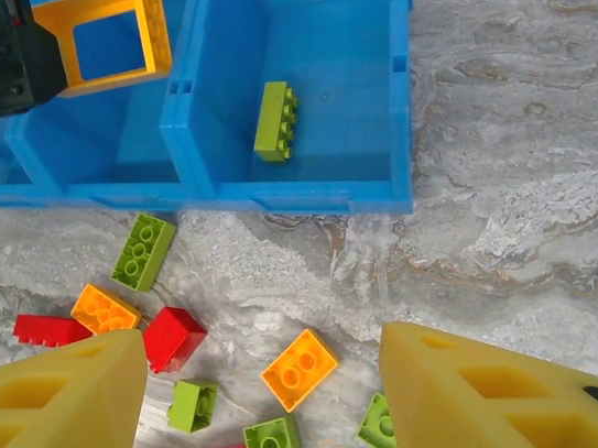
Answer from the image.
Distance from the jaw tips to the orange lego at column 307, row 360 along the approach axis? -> about 14.9 cm
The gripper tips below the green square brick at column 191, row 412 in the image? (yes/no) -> no
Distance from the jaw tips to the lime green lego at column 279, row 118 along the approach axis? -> about 27.5 cm
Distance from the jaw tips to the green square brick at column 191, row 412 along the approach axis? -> about 13.6 cm
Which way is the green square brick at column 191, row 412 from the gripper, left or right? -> left
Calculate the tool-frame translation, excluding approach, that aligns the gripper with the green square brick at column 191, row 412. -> 4.7 cm left / 20.4 cm down
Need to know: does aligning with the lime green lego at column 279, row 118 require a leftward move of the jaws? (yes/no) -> no
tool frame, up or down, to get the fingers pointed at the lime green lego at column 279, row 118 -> down
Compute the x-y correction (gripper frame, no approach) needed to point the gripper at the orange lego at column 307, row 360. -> 3.5 cm right / 16.8 cm down
